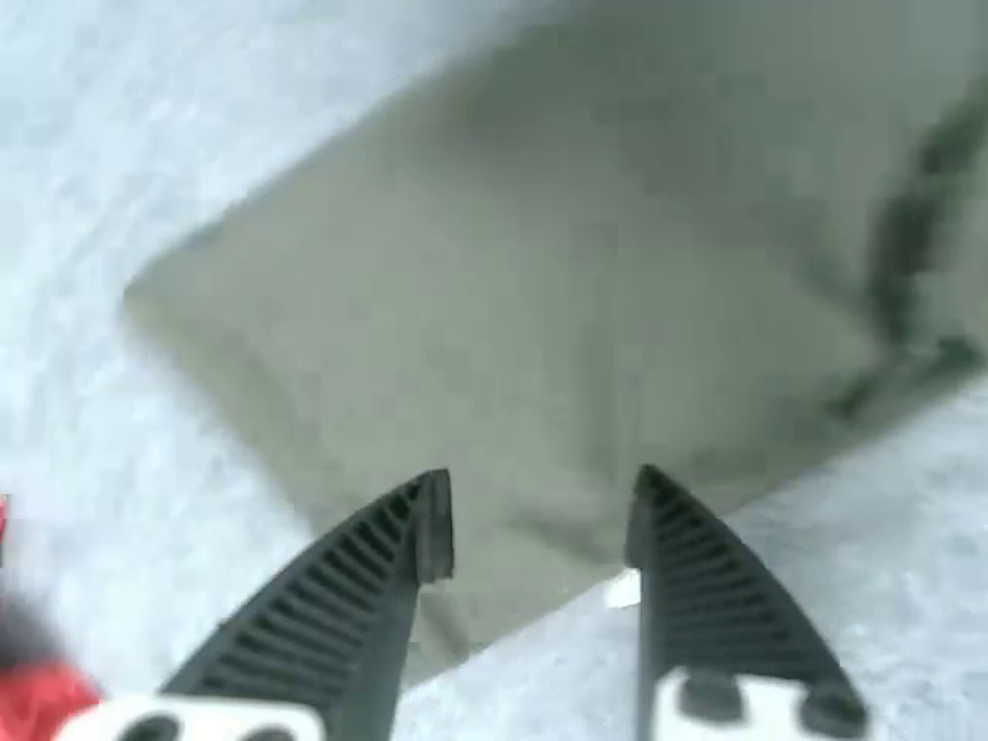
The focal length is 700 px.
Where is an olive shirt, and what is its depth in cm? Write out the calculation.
Position in the image: (542, 295)
Edge pixels: (494, 42), (745, 503)
Apparent size = sqrt((745 - 494)^2 + (503 - 42)^2) = 525 px
True size: about 16.0 cm
Depth = focal length * true size / apparent size = 700 * 16.0 / 525 = 21.3 cm
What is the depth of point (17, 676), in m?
0.239
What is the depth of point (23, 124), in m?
0.197
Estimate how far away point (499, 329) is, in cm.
21.2
